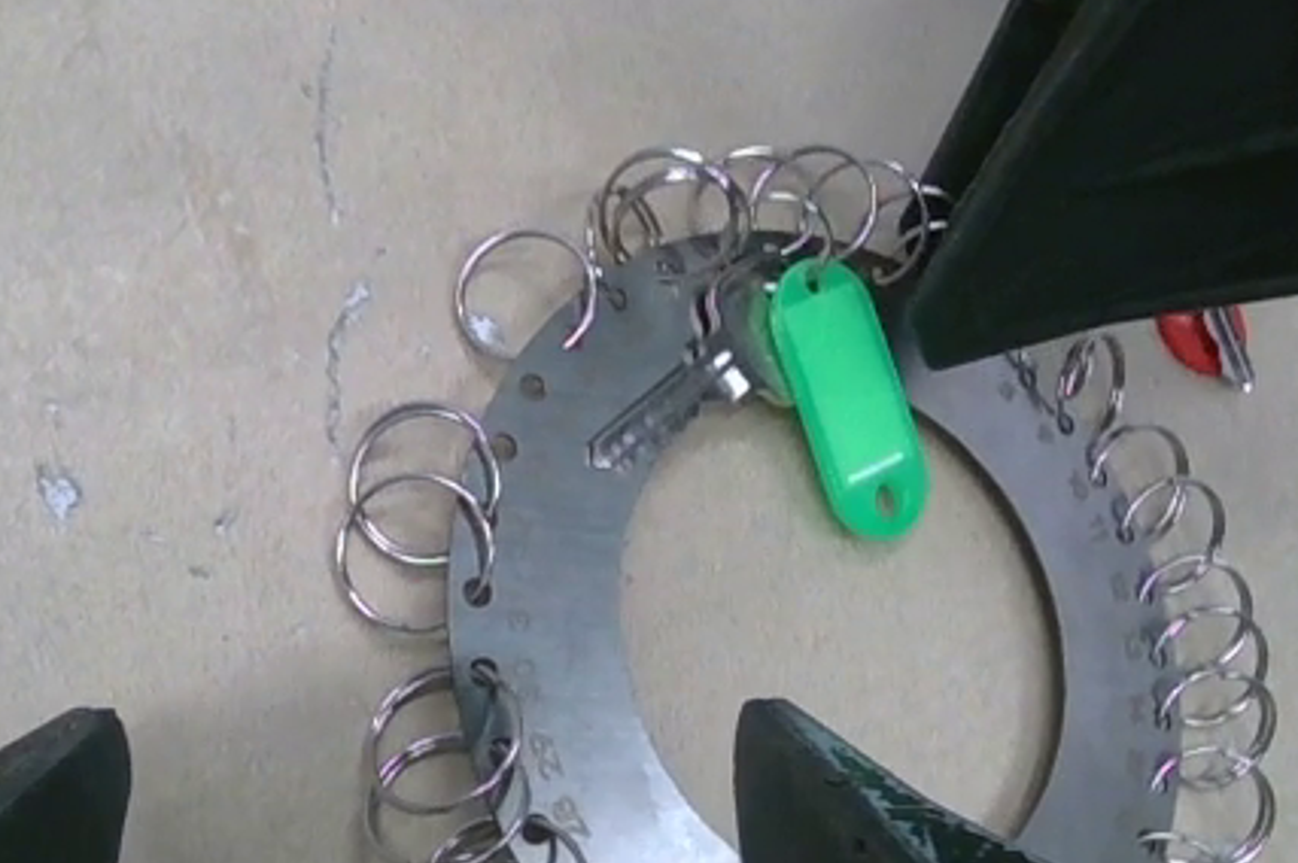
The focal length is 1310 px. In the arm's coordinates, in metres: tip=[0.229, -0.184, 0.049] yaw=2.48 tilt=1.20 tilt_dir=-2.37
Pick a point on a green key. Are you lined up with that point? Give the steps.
Green key: at (825, 329)
Where the gripper would land if lowered straight down: (349, 778)
Offset right in the image ≈ 0.073 m
Offset up in the image ≈ 0.075 m
Image right, in the arm's axes = (cos(yaw), sin(yaw)) = (cos(2.48), sin(2.48)) = (-0.789, 0.614)
Image up, in the arm's axes = (-sin(yaw), cos(yaw)) = (-0.614, -0.789)
Move = offset right × image right + offset up × image up = 0.073 × (-0.789, 0.614) + 0.075 × (-0.614, -0.789) = (-0.104, -0.014) m
Goal = tip + move = (0.229, -0.184) + (-0.104, -0.014) = (0.125, -0.198) m
Distance to move = √((-0.104)² + (-0.014)²) = 0.105 m
Lined up (within 0.02 m)? 0.105 ≥ 0.02, so no
